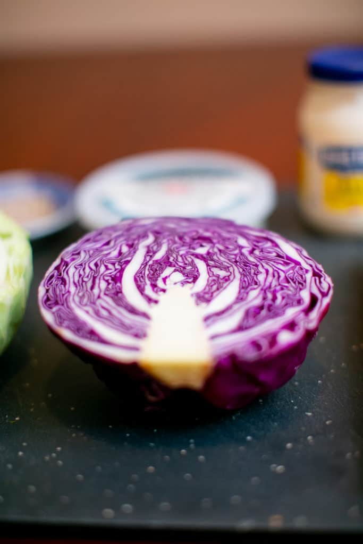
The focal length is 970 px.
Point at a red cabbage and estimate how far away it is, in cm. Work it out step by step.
Pixel: (186, 306)
Edge pixels: (39, 293), (321, 317)
Size in the image = √((321 − 39)² + (317 − 293)²) = 283 px
Actual size ≈ 14.0 cm
Distance = focal length × actual size ÷ size in the image = 970 × 14.0 ÷ 283 = 48.0 cm
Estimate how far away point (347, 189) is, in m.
0.631
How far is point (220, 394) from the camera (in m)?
0.470
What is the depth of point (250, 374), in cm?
46.6
